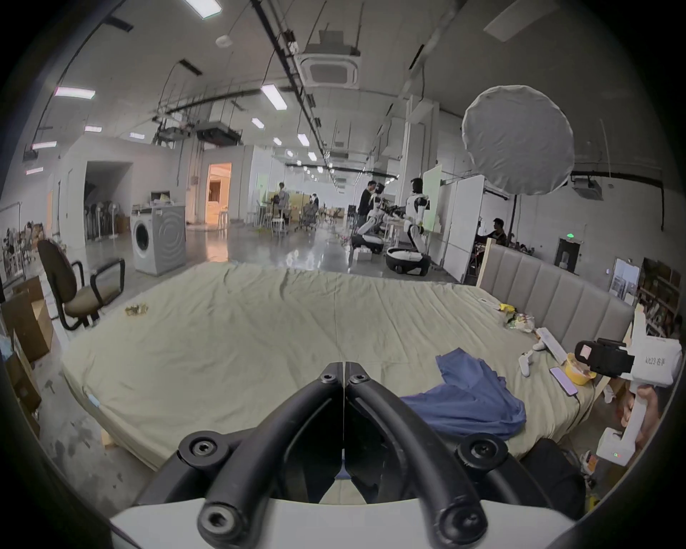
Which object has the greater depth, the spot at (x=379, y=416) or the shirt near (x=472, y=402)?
The shirt near (x=472, y=402) sits farther back.

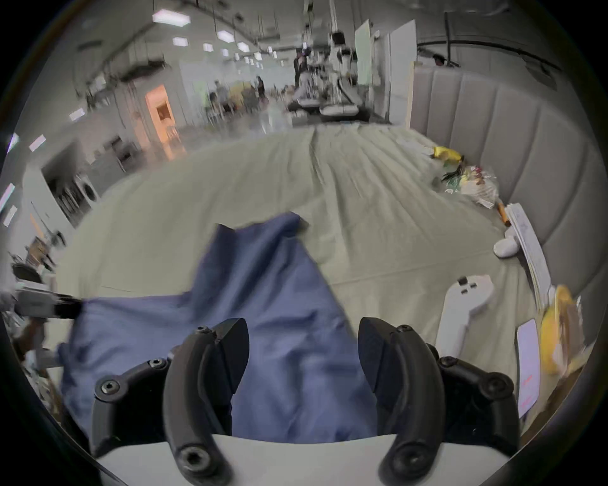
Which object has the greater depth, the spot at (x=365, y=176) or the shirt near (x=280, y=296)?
The spot at (x=365, y=176) sits farther back.

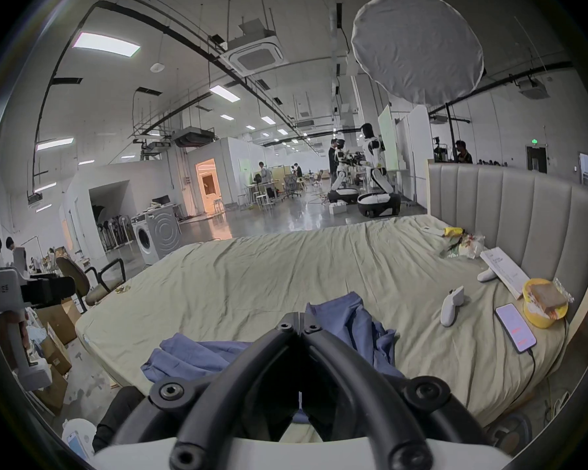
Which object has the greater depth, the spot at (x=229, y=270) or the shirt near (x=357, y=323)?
The spot at (x=229, y=270) sits farther back.

